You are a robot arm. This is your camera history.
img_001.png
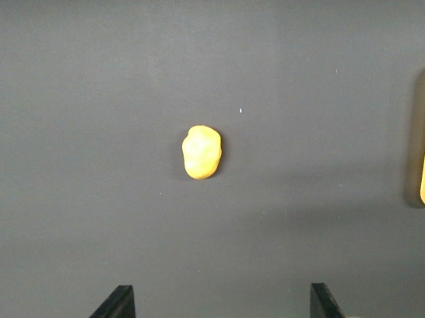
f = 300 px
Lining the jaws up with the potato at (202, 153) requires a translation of 0.057 m to the left and 0.093 m up.
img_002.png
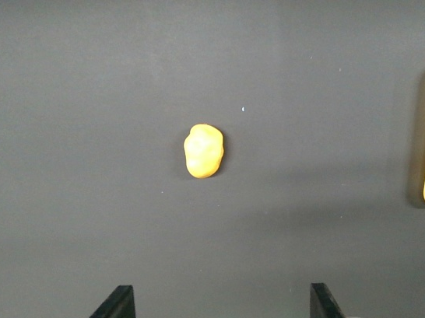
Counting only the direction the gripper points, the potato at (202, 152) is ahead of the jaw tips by 0.350 m.
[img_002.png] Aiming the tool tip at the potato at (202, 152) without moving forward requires 0.056 m to the left and 0.095 m up.
